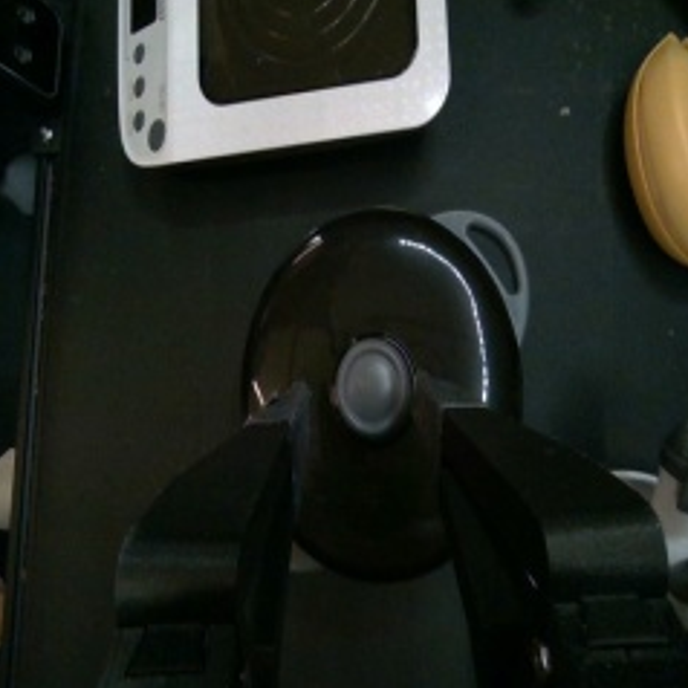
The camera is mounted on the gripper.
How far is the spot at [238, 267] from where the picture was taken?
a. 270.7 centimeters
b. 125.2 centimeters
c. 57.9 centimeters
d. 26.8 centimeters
d. 26.8 centimeters
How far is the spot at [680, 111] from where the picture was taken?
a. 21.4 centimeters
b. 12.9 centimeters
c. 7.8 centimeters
a. 21.4 centimeters
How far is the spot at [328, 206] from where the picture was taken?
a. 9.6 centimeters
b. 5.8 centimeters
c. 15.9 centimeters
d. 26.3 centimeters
d. 26.3 centimeters
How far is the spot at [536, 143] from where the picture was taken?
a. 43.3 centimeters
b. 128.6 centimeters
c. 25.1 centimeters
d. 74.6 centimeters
c. 25.1 centimeters
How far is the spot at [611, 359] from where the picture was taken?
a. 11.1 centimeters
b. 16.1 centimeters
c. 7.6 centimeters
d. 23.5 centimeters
d. 23.5 centimeters
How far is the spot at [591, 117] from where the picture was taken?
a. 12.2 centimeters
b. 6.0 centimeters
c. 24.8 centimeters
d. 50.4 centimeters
c. 24.8 centimeters
